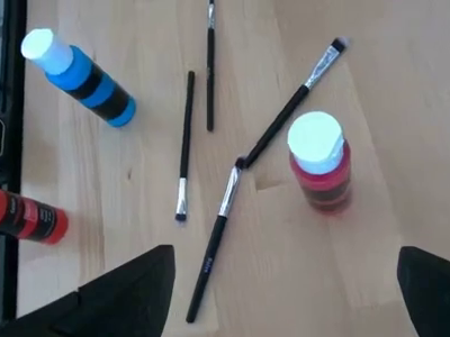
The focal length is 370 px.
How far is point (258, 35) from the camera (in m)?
0.328
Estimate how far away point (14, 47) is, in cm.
41.2
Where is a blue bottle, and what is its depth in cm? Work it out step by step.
Position in the image: (71, 69)
Edges: (66, 92), (91, 61)
Size in pixels = √((91 − 66)² + (92 − 61)²) = 40 px
True size ≈ 3.2 cm
Depth = focal length × true size / size in pixels = 370 × 3.2 / 40 = 29.6 cm
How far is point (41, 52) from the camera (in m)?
0.253
